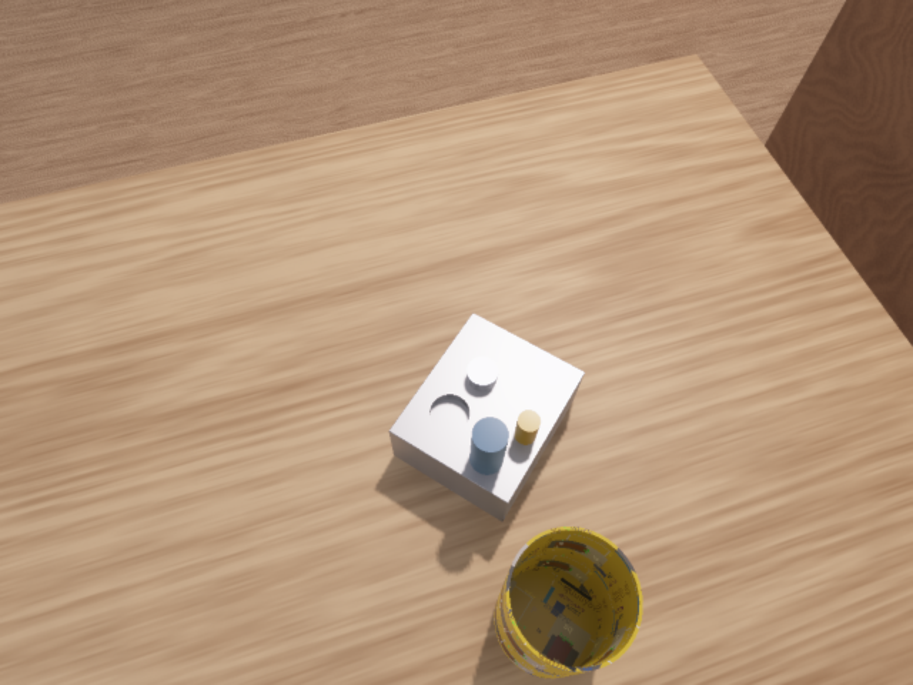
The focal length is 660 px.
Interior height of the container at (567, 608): 98 millimetres
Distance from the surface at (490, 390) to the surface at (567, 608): 144 millimetres
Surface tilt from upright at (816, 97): 0°
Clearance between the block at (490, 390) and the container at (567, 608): 33 millimetres
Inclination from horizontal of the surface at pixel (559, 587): 0°
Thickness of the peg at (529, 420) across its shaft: 15 millimetres
